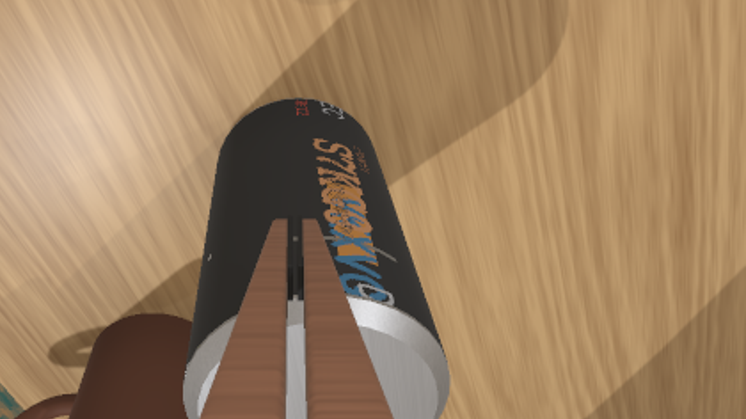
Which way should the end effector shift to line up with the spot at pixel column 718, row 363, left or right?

right

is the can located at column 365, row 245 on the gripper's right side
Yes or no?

yes

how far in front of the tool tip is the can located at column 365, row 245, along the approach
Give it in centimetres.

2.0 cm

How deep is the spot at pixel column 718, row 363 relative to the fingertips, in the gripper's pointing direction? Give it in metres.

0.127 m

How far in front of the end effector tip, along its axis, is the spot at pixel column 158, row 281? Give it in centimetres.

11.5 cm

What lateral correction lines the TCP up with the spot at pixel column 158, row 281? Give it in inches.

left: 2.5 in

